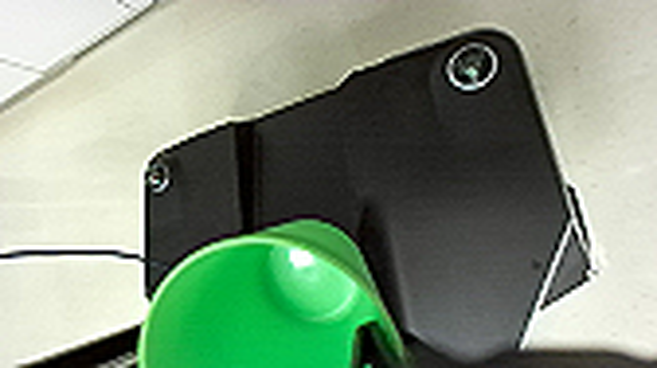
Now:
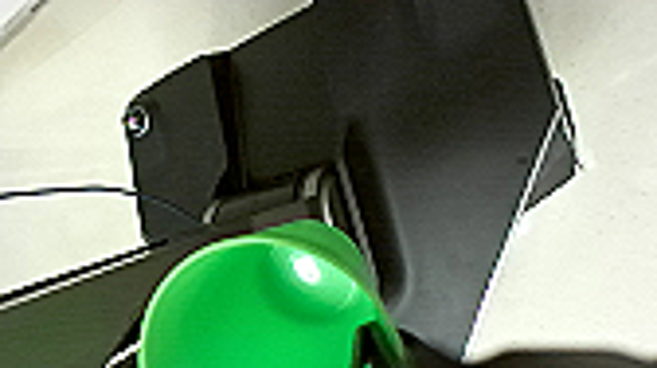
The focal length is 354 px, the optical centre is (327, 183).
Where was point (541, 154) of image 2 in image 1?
[557, 259]
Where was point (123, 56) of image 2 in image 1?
[152, 108]
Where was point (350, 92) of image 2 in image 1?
[369, 174]
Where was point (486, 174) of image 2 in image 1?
[501, 272]
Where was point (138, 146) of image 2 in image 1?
[154, 202]
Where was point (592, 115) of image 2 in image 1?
[604, 213]
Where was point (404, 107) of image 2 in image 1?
[421, 196]
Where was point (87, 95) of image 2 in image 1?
[112, 140]
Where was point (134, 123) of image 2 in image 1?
[155, 178]
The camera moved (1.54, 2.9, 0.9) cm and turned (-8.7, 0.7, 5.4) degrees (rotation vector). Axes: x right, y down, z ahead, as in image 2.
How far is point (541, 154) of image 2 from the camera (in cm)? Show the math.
Match in image 1: (557, 259)
Lens distortion: small
Without the rotation = (557, 259) rotated by (8.7, -0.7, -5.4) degrees = (551, 183)
Parallax in y = 183 - 154 = 29 px
Pixels from centre = 183 - 183 = 0 px
Depth = (focal length * move down - pixels from centre * move ahead) / parallax = (354 * 2.9 - 0 * 0.9) / 29 = (1026.6 - 0) / 29 = 1026.6 / 29 = 35.4 cm
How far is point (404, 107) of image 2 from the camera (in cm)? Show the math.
Match in image 1: (421, 196)
Lens distortion: small
Without the rotation = (421, 196) rotated by (8.7, -0.7, -5.4) degrees = (415, 133)
Parallax in y = 133 - 107 = 26 px
Pixels from centre = 133 - 183 = -50 px
Depth = (focal length * move down - pixels from centre * move ahead) / parallax = (354 * 2.9 - (-50) * 0.9) / 26 = (1026.6 - (-45)) / 26 = 1071.6 / 26 = 41.2 cm
